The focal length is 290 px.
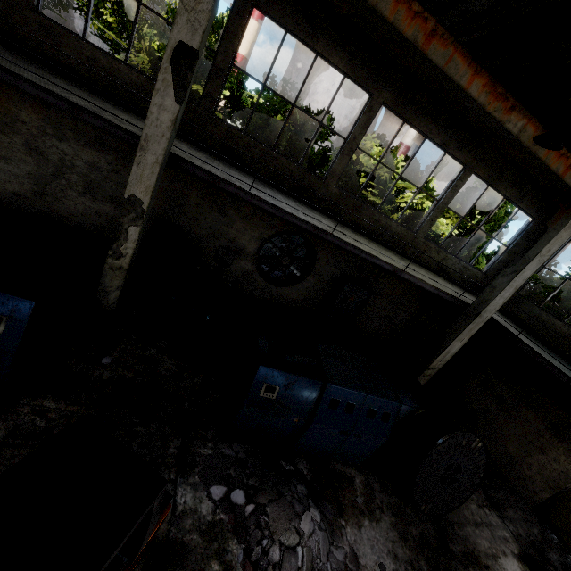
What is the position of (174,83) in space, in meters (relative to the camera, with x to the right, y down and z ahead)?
(-1.93, -3.52, 4.97)

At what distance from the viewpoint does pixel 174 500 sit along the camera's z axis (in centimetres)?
450

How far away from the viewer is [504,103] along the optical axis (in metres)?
5.86

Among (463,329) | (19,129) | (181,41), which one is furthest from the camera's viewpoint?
(463,329)

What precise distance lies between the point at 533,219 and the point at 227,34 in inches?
481

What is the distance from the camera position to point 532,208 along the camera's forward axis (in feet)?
35.0

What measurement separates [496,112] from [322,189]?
4.58m

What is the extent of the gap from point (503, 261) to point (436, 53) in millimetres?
9541

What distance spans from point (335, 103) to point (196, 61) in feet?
238

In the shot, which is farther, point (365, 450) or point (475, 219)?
point (475, 219)

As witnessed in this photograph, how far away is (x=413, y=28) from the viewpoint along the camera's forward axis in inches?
198

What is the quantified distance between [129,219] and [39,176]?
4.28 meters

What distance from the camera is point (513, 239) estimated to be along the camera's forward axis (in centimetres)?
1138

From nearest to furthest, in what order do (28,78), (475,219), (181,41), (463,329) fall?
1. (181,41)
2. (28,78)
3. (463,329)
4. (475,219)

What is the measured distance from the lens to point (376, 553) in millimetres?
5359

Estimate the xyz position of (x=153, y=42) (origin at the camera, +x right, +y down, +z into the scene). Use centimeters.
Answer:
(-729, -1347, 1581)

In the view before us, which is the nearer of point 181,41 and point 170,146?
point 181,41

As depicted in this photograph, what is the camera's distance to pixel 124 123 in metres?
5.86

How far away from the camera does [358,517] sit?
5777mm

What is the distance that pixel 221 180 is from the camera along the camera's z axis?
637cm

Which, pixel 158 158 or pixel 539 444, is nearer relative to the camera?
pixel 158 158

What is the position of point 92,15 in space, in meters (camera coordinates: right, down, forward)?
(-9.72, -13.57, 14.36)

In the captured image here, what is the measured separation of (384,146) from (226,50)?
1297 centimetres
